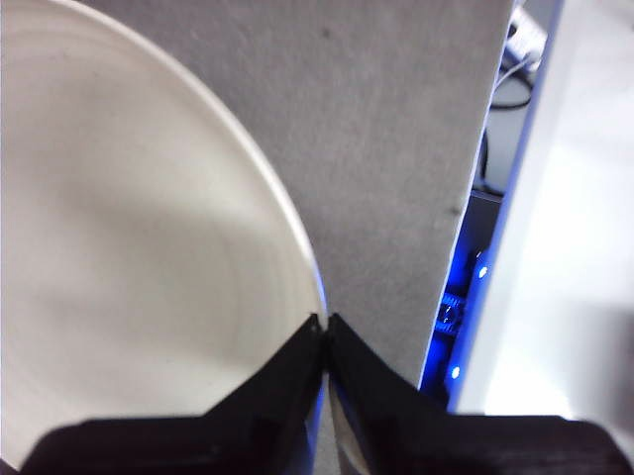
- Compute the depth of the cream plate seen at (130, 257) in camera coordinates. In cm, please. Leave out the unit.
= 15.3
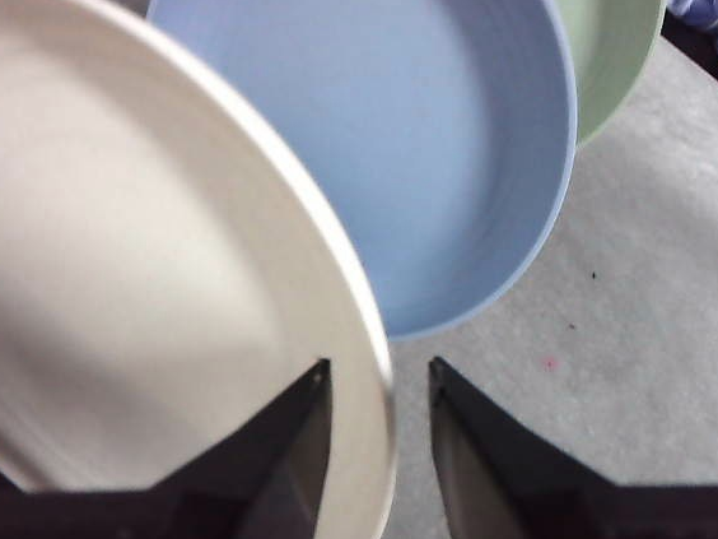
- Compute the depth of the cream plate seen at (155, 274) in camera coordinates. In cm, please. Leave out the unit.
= 17.1
